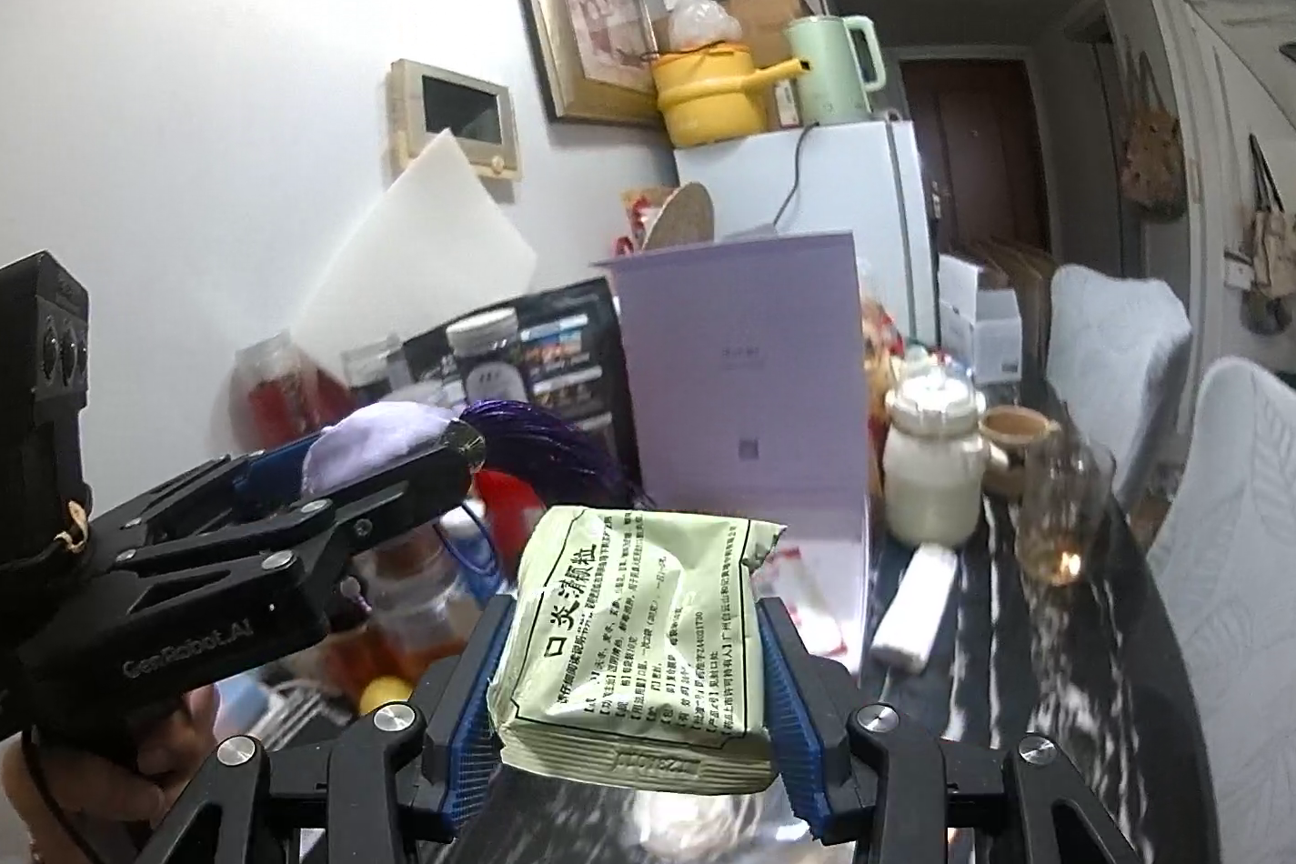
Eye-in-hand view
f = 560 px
1. Looking at the pale green packet, how wide is it? Use mm. No need to be exact. Write numbers in words.
Forty-eight millimetres.
2. Between the pale green packet at pixel (630, 671) and the cup at pixel (1069, 469), what's the distance? Use mm. No need to be exact. Write numbers in words.
Four hundred thirty-six millimetres.
3. Determine whether the pale green packet or the cup at pixel (1069, 469) is closer to the camera.
The pale green packet.
